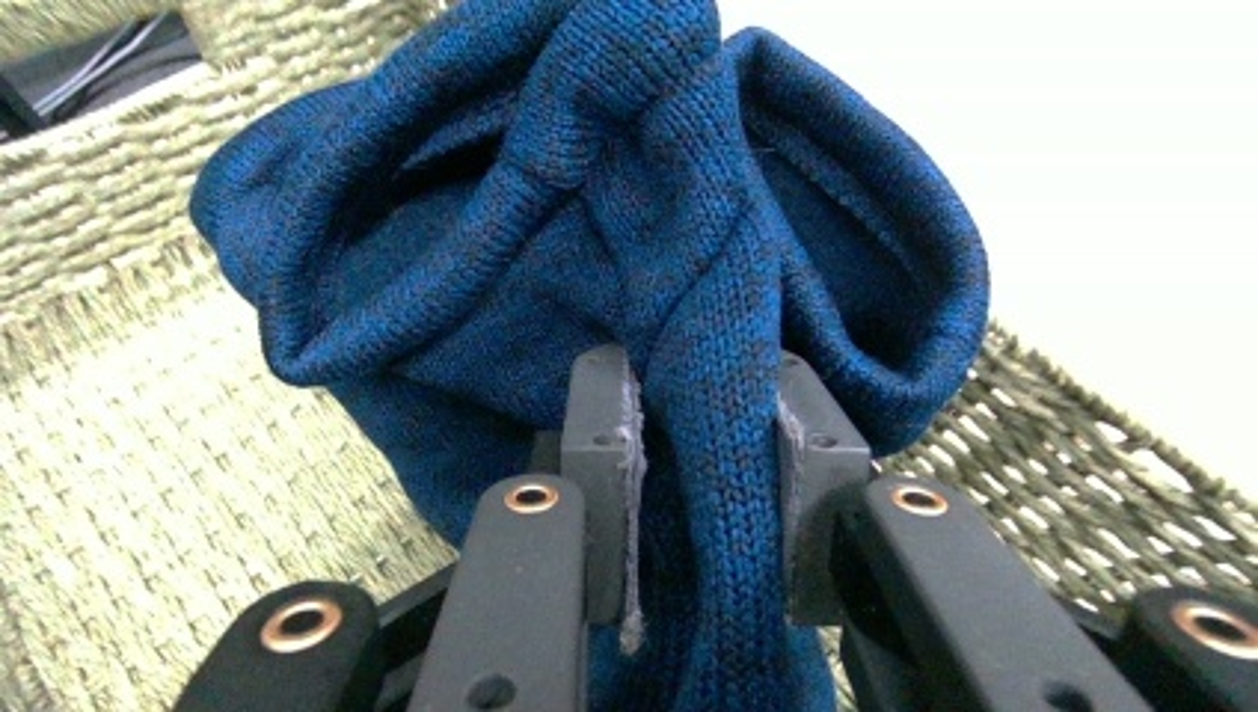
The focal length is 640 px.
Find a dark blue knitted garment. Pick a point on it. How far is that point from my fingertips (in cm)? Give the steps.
Where the fingertips would meet: at (687, 393), depth ≈ 11.2 cm
Dark blue knitted garment: at (594, 253), depth ≈ 10.0 cm
Forward = object depth - fingertip depth = 10.0 - 11.2 = -1.2 cm
Right of the fingertips ≈ -1.6 cm
Down from the fingertips ≈ -2.2 cm
Distance = √(forward² + right² + down²) = √((-1.2)² + (-1.6)² + (-2.2)²) = 3.0 cm
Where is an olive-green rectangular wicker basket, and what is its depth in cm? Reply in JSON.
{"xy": [132, 446], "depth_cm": 24.7}
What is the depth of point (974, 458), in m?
0.18
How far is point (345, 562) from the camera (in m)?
0.23
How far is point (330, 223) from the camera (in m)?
0.10
